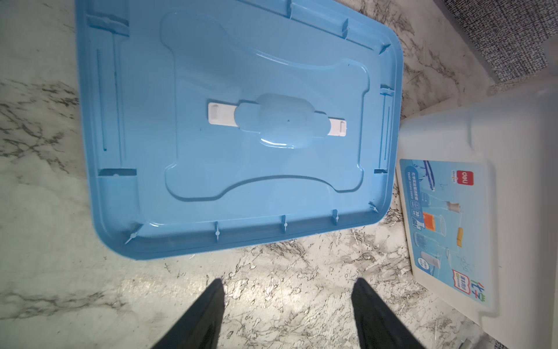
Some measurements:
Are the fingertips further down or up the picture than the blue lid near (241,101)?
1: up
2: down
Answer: 2
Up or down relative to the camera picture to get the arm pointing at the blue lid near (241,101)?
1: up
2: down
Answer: 1
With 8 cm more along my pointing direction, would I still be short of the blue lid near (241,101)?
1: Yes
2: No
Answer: 1
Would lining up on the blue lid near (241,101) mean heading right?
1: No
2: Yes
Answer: 1
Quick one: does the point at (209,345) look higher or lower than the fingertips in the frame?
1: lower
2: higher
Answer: 1
